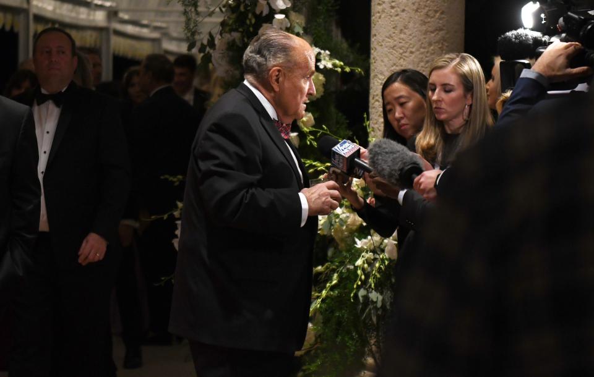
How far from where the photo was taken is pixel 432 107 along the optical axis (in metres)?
3.60

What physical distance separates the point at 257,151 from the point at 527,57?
3.70 ft

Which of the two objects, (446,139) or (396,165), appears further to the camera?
(446,139)

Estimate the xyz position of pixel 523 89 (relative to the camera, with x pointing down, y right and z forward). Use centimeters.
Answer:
(-34, 78, 303)

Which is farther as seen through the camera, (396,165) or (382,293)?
(382,293)

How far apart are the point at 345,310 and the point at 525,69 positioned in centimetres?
156

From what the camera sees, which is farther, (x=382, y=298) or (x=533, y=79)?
(x=382, y=298)

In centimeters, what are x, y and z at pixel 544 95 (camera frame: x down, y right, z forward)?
(-32, 85, 304)

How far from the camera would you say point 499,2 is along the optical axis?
6734 millimetres

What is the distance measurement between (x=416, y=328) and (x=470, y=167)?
0.12m

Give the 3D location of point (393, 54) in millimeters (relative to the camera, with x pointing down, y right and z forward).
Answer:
(-712, 513, 4676)

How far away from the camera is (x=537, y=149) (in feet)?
1.97

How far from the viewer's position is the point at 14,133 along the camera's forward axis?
365cm

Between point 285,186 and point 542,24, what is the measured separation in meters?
1.16

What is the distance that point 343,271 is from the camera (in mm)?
4219

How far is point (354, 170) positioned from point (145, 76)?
4.08 meters

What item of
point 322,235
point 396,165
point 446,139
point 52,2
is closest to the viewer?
point 396,165

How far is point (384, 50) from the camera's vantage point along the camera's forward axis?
15.5 feet

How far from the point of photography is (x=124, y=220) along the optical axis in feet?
20.4

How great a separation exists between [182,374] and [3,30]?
5247mm

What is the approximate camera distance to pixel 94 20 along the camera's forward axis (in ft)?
41.7

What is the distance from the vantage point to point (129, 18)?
45.9 feet

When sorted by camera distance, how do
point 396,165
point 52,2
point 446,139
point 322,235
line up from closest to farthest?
point 396,165
point 446,139
point 322,235
point 52,2
